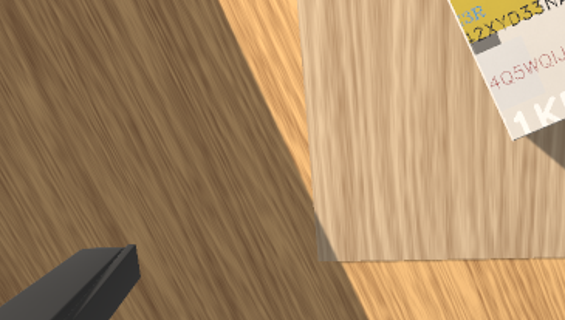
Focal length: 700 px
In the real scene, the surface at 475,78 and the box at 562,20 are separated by 5.1 cm, point to point.
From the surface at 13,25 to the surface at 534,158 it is 23.4 cm.
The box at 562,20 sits 25.2 cm from the camera.
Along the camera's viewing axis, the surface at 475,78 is 29.3 cm out.
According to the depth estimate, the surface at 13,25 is 32.8 cm from the camera.
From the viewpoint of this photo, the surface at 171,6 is 31.0 cm away.
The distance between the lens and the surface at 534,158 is 30.2 cm.
